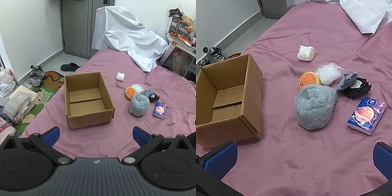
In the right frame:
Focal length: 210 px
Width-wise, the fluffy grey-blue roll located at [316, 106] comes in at 7.8 cm.
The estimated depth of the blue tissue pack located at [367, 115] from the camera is 39.0 cm.
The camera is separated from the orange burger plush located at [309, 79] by 48.3 cm.
